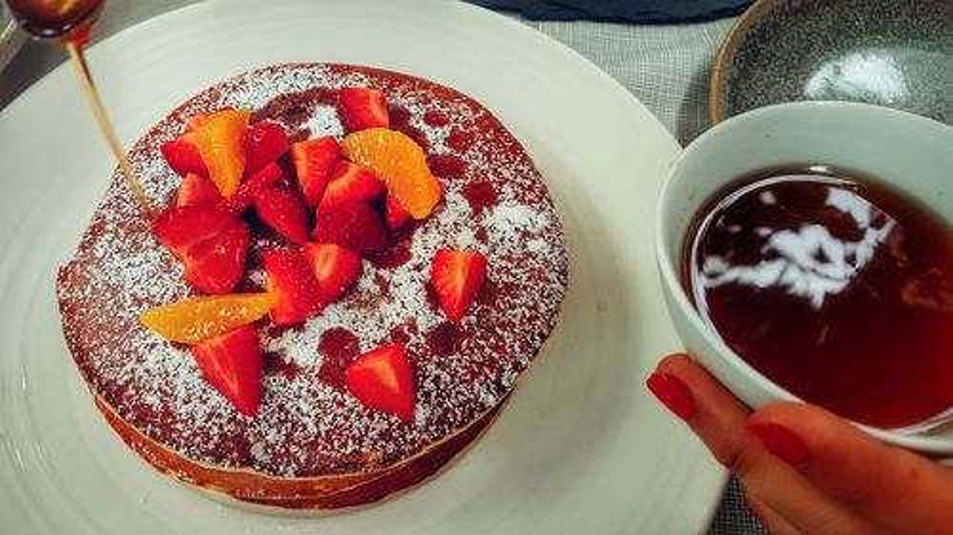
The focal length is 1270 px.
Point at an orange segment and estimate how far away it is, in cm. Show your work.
Pixel: (206, 315)
Opposite edges: (145, 326), (273, 303)
Size in the image = √((273 − 145)² + (326 − 303)²) = 130 px
True size ≈ 4.1 cm
Depth = focal length × true size ÷ size in the image = 1270 × 4.1 ÷ 130 = 40.1 cm
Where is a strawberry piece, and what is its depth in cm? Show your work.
Pixel: (204, 244)
Opposite edges: (166, 210), (239, 278)
Size in the image = √((239 − 166)² + (278 − 210)²) = 100 px
True size ≈ 3.3 cm
Depth = focal length × true size ÷ size in the image = 1270 × 3.3 ÷ 100 = 41.9 cm
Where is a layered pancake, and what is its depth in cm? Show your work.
Pixel: (363, 320)
Opposite edges: (96, 396), (553, 214)
Size in the image = √((553 − 96)² + (396 − 214)²) = 492 px
True size ≈ 16.2 cm
Depth = focal length × true size ÷ size in the image = 1270 × 16.2 ÷ 492 = 41.8 cm
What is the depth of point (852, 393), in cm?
33.2
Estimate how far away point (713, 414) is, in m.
0.32
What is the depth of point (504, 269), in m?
0.43
